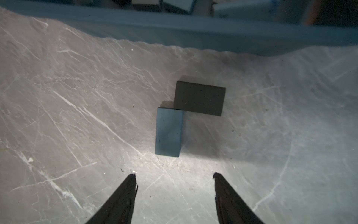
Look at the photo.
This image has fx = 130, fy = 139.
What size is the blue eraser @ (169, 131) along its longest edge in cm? 4.4
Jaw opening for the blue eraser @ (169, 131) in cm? 2.5
